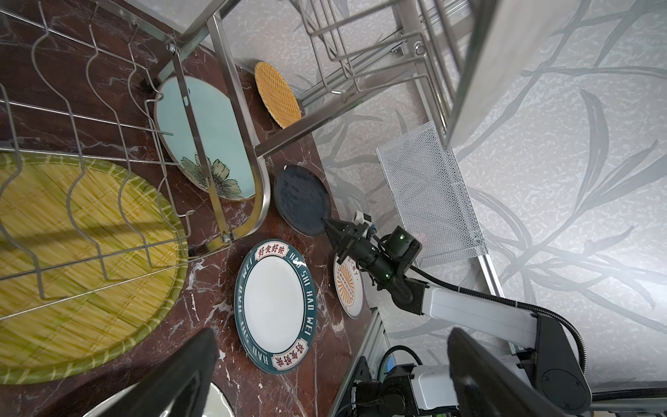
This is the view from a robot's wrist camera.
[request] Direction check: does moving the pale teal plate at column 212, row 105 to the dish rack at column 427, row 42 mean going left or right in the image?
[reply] right
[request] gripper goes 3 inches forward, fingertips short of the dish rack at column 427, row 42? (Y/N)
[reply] Y
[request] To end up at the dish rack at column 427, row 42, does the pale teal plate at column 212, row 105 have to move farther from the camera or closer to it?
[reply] closer
